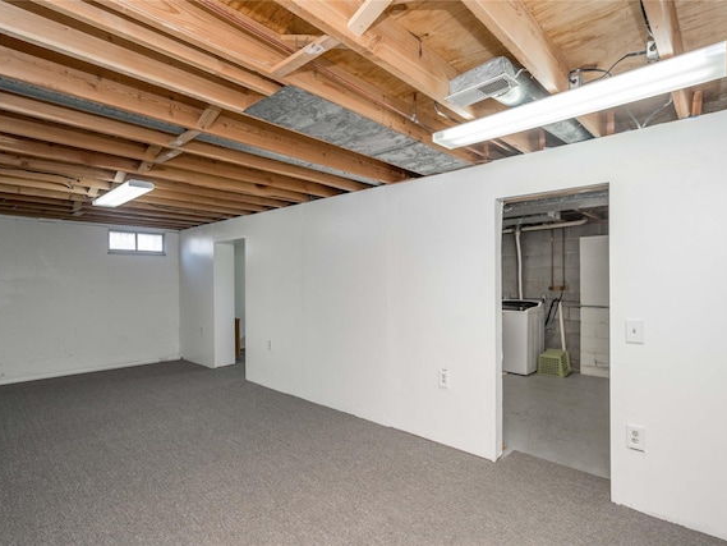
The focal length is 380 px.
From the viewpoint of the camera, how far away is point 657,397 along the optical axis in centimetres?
215

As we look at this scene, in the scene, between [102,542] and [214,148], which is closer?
[102,542]

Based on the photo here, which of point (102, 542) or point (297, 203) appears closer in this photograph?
point (102, 542)

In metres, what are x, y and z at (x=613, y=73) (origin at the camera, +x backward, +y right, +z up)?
(-1.87, 1.26, 1.00)

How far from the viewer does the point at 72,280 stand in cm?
586

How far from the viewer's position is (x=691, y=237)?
204 centimetres

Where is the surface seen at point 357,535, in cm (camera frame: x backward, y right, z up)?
(-205, -3, -142)

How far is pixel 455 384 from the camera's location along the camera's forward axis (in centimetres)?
307

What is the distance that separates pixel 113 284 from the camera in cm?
622

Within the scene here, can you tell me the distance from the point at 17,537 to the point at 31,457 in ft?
3.97

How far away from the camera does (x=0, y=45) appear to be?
1.72 m

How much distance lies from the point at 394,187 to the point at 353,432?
226 cm

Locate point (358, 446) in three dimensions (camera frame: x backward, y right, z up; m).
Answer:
(-3.11, -0.04, -1.42)

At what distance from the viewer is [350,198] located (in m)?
3.92

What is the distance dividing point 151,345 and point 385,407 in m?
4.87

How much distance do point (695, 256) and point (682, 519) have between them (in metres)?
1.46

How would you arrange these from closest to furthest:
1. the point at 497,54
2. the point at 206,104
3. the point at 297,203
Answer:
1. the point at 497,54
2. the point at 206,104
3. the point at 297,203

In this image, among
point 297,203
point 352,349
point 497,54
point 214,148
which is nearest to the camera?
point 497,54

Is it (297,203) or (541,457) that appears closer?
(541,457)

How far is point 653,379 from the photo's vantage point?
2.17 m

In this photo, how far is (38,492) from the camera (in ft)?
8.32

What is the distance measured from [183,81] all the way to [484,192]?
2.10m

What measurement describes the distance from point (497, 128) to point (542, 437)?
8.66ft
